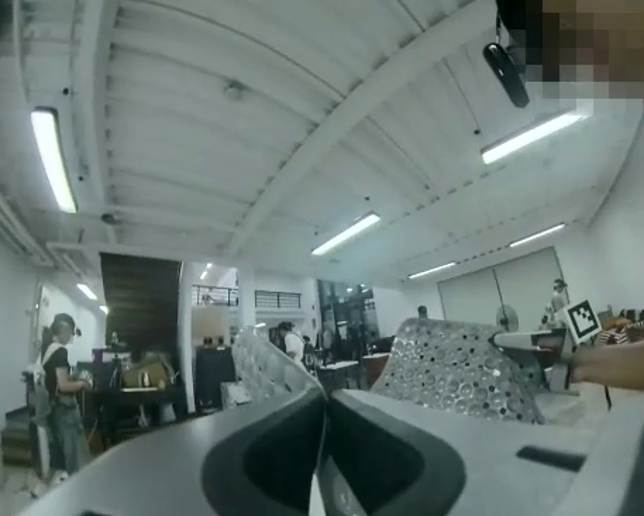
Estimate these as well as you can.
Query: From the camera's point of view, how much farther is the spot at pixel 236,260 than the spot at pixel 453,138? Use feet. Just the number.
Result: 5.7
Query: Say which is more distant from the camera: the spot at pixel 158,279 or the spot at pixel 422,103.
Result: spot at pixel 158,279
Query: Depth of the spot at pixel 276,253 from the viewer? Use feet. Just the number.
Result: 12.9
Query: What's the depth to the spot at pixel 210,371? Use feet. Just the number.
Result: 9.1
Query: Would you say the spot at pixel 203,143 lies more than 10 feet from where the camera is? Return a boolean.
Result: false
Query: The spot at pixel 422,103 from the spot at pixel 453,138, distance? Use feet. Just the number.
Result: 1.9
